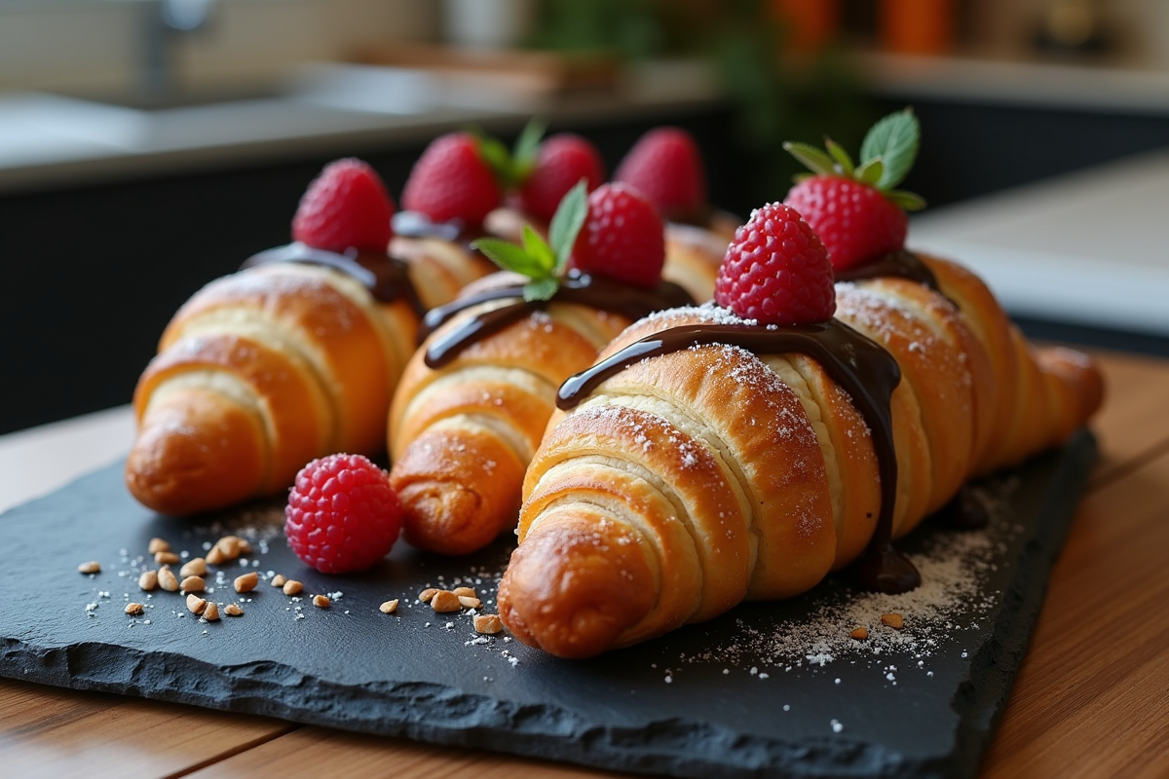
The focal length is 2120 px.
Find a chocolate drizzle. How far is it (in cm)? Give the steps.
Pixel: (844, 372)
Edges: (668, 329), (918, 574)
Size in the image = √((918 - 668)² + (574 - 329)²) = 350 px
Physical size ≈ 6.9 cm
Distance from the camera = focal length × physical size / size in the image = 2120 × 6.9 / 350 = 41.8 cm
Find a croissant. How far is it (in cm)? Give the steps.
Pixel: (773, 453)
Edges: (503, 579), (1082, 355)
Size in the image = √((1082 - 503)² + (579 - 355)²) = 621 px
Physical size ≈ 11.9 cm
Distance from the camera = focal length × physical size / size in the image = 2120 × 11.9 / 621 = 40.6 cm
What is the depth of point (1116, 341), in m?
0.625
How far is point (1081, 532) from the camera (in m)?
0.469
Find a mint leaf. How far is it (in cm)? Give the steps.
Pixel: (568, 222)
Edges: (556, 271), (581, 179)
Size in the image = √((581 - 556)² + (271 - 179)²) = 95 px
Physical size ≈ 2.1 cm
Distance from the camera = focal length × physical size / size in the image = 2120 × 2.1 / 95 = 46.9 cm
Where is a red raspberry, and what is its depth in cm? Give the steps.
Pixel: (776, 271)
Edges: (744, 224), (811, 321)
Size in the image = √((811 - 744)² + (321 - 224)²) = 118 px
Physical size ≈ 2.3 cm
Distance from the camera = focal length × physical size / size in the image = 2120 × 2.3 / 118 = 41.3 cm
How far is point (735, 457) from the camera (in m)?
0.398
